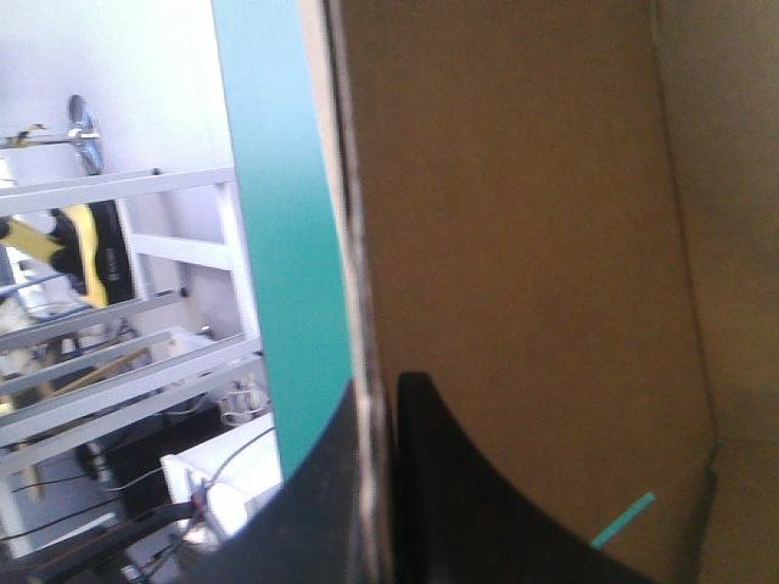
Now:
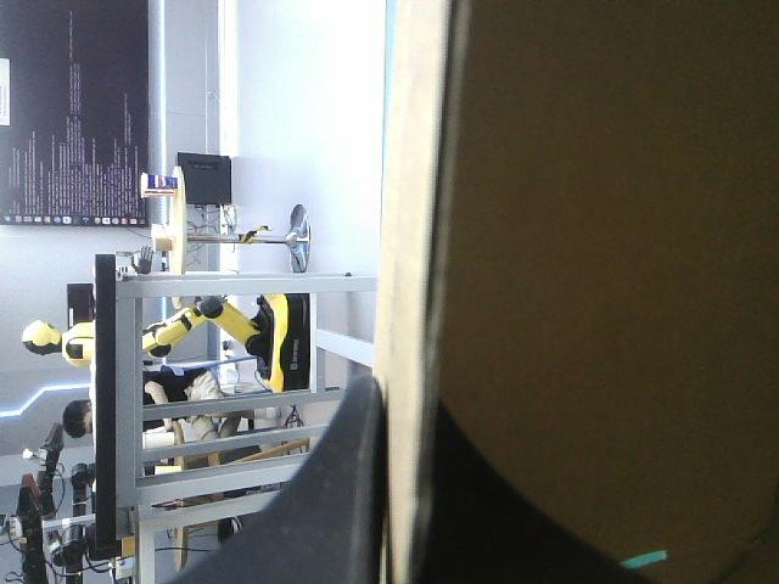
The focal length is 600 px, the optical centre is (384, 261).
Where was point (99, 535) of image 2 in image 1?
out of view
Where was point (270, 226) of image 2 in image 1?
[45, 124]
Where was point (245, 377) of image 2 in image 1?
[56, 297]
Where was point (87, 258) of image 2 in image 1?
out of view
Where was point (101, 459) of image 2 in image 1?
out of view
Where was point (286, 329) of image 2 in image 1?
[95, 239]
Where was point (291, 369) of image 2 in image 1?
[111, 280]
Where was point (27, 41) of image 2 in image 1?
out of view
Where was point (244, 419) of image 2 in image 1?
[67, 340]
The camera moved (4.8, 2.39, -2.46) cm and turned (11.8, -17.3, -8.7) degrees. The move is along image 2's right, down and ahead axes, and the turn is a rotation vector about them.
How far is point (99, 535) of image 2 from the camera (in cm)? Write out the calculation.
Same point in image 1: out of view, so can't triangulate
Estimated depth ~ 164.9 cm
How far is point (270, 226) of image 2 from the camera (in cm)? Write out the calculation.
Same point in image 1: (45, 124)
Lens distortion: small
Corrected for the turn = (45, 124) rotated by (-11.8, 17.3, 8.7) degrees = (272, 228)
Disparity in x = 272 - 270 = 2 px, too small to triangulate
Estimated depth ~ 449.8 cm
